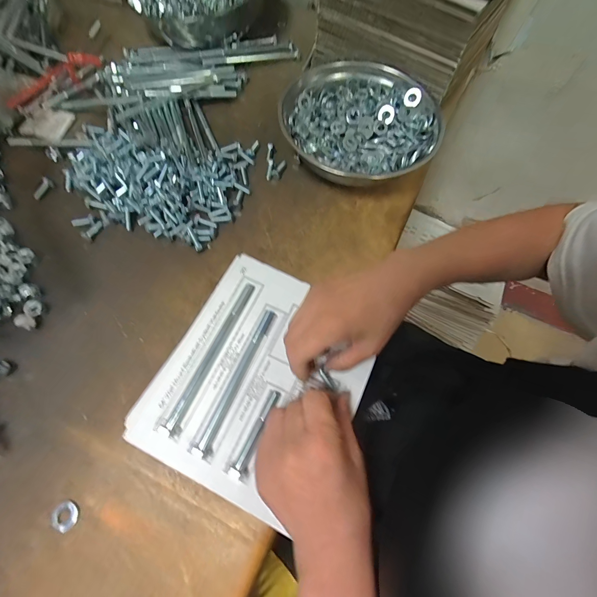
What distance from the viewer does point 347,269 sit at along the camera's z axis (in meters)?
0.39

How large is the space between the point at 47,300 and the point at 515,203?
1.04 m

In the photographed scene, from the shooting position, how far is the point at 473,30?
1.231ft

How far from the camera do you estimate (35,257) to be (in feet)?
1.25

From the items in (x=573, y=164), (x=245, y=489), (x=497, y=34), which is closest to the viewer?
(x=245, y=489)

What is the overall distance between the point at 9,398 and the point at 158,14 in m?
0.61

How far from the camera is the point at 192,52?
51.8cm

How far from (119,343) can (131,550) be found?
0.20 metres

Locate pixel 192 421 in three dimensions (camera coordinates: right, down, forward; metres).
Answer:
(-0.105, 0.122, 0.297)

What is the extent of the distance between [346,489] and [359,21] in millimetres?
580

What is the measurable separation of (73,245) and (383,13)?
1.710 ft

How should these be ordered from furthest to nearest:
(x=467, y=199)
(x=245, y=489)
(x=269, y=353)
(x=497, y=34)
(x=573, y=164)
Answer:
(x=467, y=199)
(x=573, y=164)
(x=497, y=34)
(x=269, y=353)
(x=245, y=489)

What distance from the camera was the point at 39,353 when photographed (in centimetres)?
34.0

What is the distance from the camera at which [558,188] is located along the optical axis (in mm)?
751

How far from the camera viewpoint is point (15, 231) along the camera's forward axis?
39.6 cm

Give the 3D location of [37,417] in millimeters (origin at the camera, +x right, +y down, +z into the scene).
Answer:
(-275, 125, 316)

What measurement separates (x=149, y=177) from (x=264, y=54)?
344 mm

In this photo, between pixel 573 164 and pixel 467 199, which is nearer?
pixel 573 164

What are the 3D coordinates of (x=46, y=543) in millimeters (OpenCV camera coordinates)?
(-235, 229, 280)

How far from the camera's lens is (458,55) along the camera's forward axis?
401mm

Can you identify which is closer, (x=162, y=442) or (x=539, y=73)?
(x=162, y=442)

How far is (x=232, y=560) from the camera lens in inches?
10.89

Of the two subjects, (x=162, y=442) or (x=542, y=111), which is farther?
(x=542, y=111)
